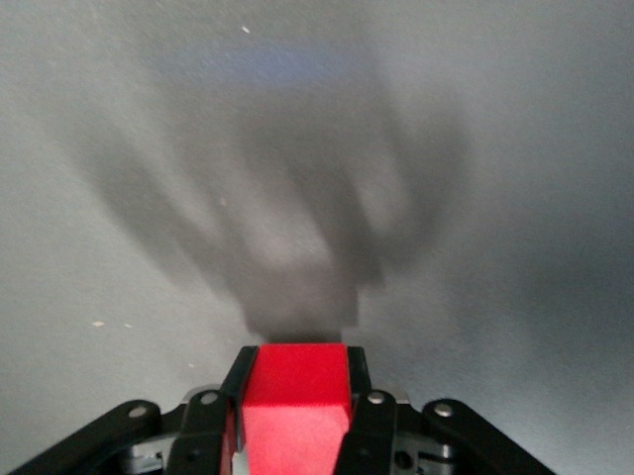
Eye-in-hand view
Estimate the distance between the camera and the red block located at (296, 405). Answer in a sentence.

The red block located at (296, 405) lies at roughly 0.121 m from the camera.

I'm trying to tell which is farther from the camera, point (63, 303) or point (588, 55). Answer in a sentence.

Of point (63, 303) and point (588, 55), the more distant from the viewpoint is point (63, 303).

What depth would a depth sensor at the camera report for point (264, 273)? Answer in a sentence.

Point (264, 273) has a depth from the camera of 0.159 m.

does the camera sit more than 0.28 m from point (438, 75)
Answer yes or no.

no

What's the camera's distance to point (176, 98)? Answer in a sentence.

In camera coordinates, point (176, 98) has a depth of 0.131 m.

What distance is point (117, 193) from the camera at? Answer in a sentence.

The z-distance from the camera to point (117, 193) is 0.143 m.

